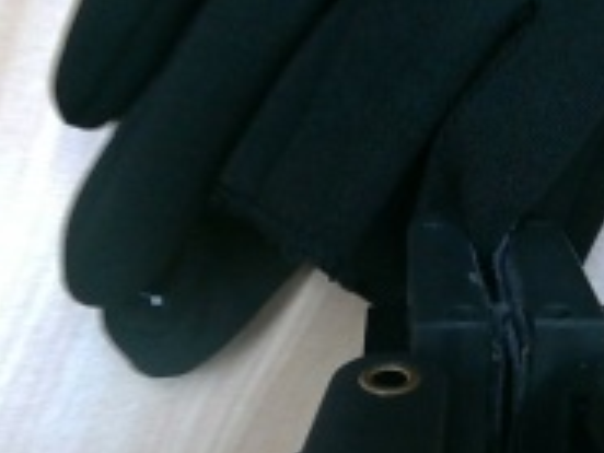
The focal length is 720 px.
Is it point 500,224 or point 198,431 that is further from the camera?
point 198,431

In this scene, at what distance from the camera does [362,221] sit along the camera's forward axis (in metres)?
0.121

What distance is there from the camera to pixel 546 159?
0.368ft

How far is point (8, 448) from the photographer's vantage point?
156 mm

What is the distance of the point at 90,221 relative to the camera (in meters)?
0.132

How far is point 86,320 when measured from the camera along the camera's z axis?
0.157 m

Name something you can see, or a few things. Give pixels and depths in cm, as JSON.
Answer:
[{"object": "black glove", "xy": [457, 70], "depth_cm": 13.1}]

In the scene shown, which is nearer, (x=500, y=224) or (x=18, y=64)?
(x=500, y=224)

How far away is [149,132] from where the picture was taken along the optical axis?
0.131 m

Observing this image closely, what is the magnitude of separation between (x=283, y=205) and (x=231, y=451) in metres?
0.056

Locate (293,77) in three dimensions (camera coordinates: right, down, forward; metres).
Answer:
(-0.001, -0.028, 0.139)

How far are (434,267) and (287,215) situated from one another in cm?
3.6

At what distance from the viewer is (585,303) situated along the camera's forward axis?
0.082 metres

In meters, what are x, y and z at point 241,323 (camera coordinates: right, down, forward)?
(-0.012, 0.020, 0.148)

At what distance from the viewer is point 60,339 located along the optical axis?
158 millimetres

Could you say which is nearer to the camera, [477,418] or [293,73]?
[477,418]

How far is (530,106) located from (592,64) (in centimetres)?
1.5

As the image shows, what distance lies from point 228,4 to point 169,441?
0.087m
